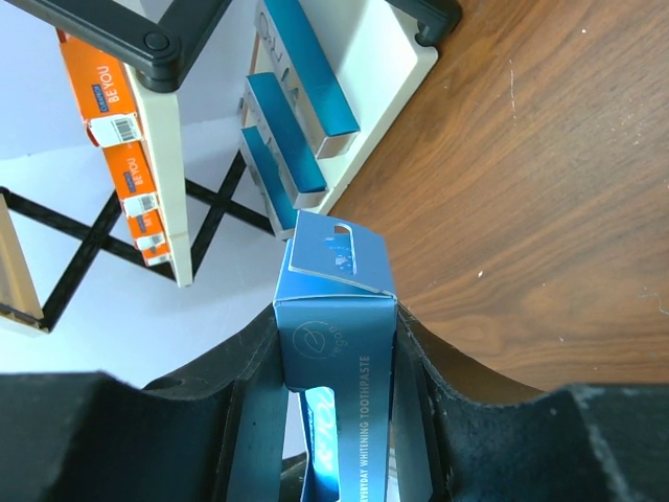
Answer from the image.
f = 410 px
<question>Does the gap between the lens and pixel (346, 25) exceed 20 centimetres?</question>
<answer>yes</answer>
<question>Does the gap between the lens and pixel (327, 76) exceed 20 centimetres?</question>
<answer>yes</answer>
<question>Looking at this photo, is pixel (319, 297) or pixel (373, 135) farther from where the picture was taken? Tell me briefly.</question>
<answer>Pixel (373, 135), by depth.</answer>
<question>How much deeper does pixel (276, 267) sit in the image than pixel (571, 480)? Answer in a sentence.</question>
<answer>The gap is 80.0 centimetres.</answer>
